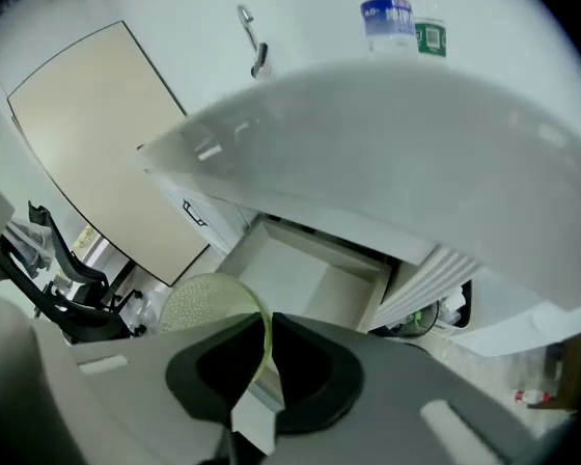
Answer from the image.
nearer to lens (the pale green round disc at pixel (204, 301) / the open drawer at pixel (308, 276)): pale green round disc
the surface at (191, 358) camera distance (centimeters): 5
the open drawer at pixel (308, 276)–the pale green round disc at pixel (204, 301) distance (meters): 0.21
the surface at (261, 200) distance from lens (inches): 8
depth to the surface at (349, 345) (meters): 0.06
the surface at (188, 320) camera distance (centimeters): 11
